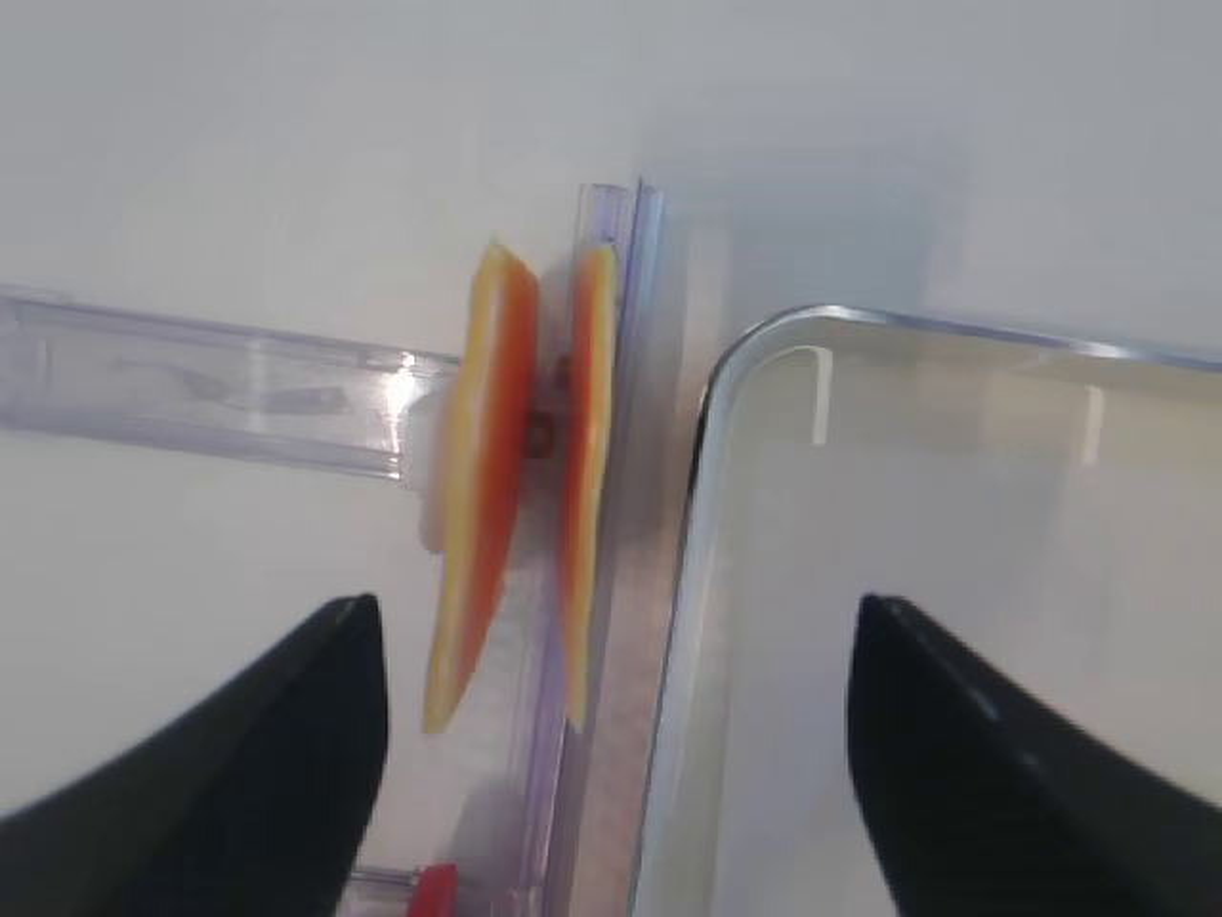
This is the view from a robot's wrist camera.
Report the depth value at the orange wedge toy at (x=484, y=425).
155 mm
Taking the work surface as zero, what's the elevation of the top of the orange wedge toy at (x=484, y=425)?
100 mm
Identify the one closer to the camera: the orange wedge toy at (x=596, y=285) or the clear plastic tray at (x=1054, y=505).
the orange wedge toy
